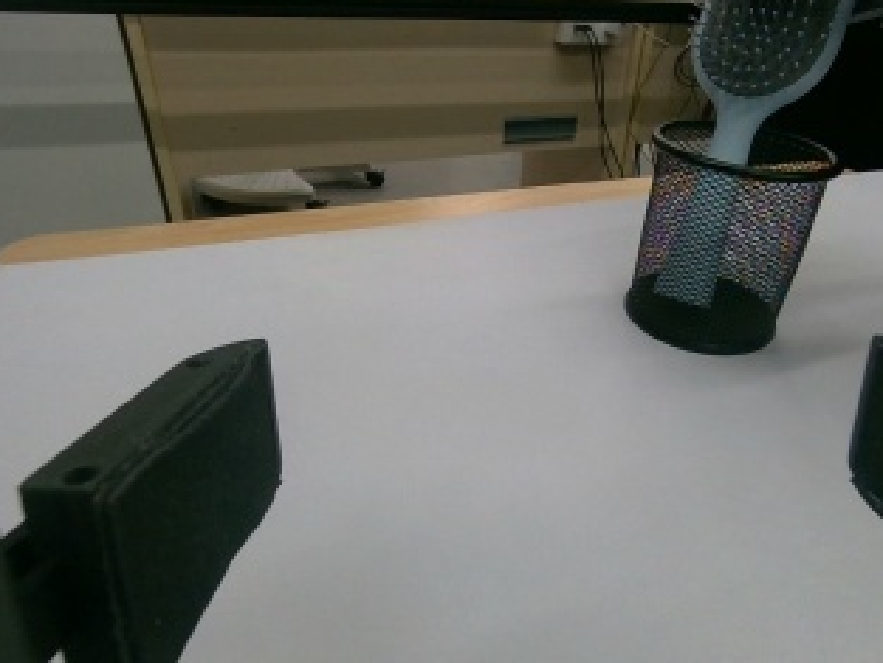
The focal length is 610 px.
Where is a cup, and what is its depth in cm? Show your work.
Location: (732, 213)
Edge pixels: (644, 226), (803, 252)
Span in pixels = sqrt((803 - 644)^2 + (252 - 226)^2) = 161 px
Actual span ≈ 7.7 cm
Depth = focal length * actual span / span in pixels = 610 * 7.7 / 161 = 29.2 cm
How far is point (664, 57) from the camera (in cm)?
159.4
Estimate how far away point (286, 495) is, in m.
0.221
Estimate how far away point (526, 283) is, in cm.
37.1
